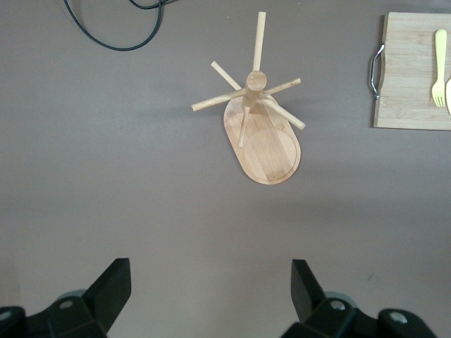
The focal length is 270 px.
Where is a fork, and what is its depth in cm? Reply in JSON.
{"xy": [440, 87], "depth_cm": 57.7}
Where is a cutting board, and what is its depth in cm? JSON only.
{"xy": [404, 105], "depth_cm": 58.9}
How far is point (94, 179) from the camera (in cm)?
63.6
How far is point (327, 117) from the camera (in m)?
0.610
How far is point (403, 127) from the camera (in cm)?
59.5
